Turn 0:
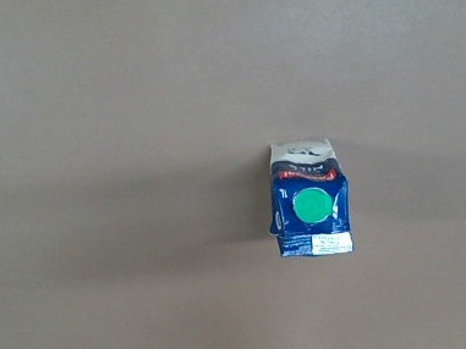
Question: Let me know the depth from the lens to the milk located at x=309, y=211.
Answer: Roughly 427 millimetres.

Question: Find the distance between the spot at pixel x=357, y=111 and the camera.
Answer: Roughly 602 millimetres.

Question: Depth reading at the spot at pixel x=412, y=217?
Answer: Roughly 622 millimetres.

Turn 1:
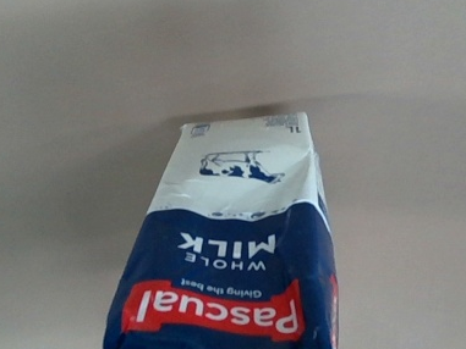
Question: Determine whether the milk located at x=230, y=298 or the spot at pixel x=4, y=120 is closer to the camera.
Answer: The milk located at x=230, y=298.

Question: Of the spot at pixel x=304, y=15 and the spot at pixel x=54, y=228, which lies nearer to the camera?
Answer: The spot at pixel x=304, y=15.

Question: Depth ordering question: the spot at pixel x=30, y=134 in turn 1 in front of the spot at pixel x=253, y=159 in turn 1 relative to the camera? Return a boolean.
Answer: False

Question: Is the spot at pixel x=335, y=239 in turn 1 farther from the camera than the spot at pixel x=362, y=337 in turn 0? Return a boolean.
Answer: False

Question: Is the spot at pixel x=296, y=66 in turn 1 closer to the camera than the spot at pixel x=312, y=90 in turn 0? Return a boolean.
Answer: True

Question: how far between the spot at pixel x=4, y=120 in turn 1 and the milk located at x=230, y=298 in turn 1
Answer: Roughly 272 millimetres.

